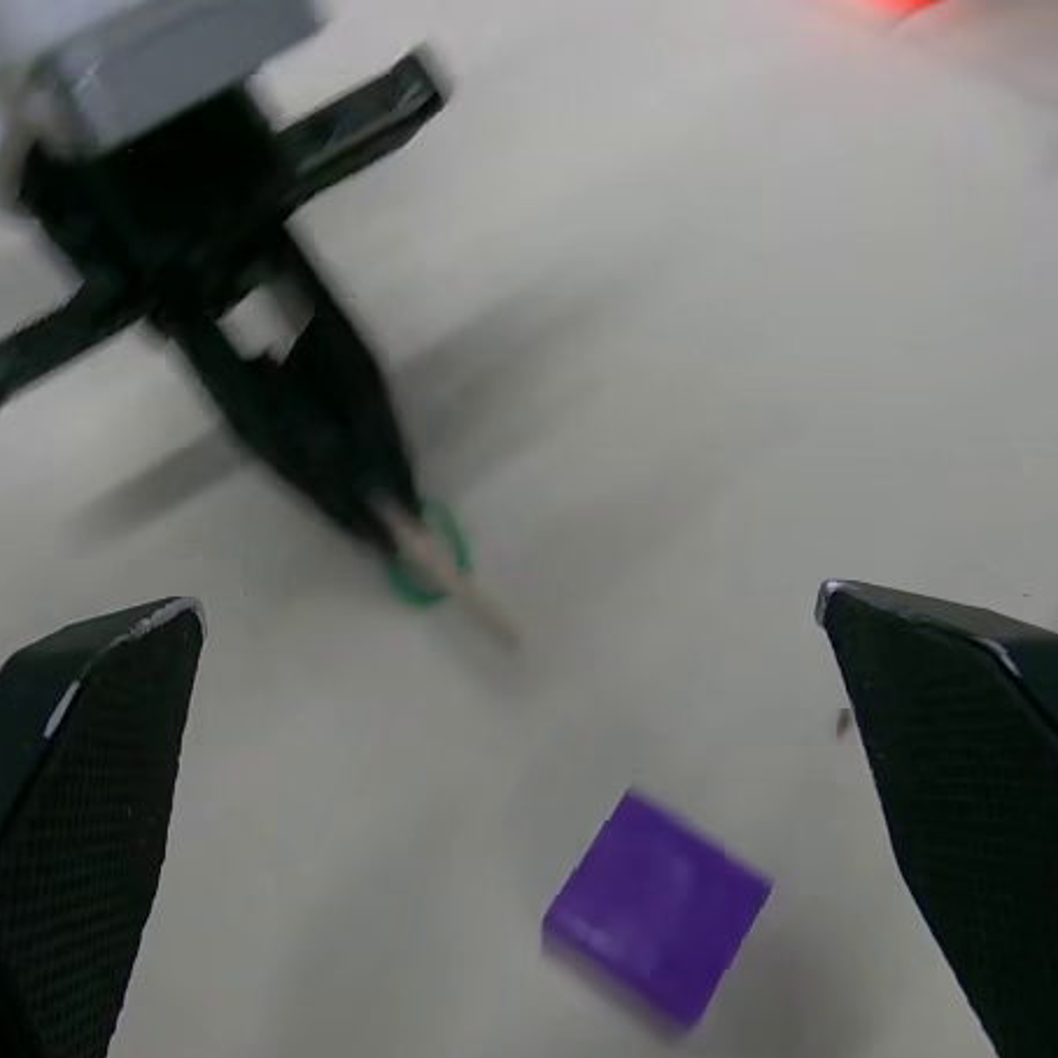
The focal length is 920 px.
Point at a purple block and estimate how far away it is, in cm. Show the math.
Pixel: (656, 910)
Edge pixels: (581, 862), (732, 962)
Size in pixels = sqrt((732 - 581)^2 + (962 - 862)^2) = 181 px
Actual size ≈ 2.8 cm
Distance = focal length * actual size / size in pixels = 920 * 2.8 / 181 = 14.2 cm
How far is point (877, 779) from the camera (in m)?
0.088
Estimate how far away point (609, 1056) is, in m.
0.158
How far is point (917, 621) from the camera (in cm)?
8.8
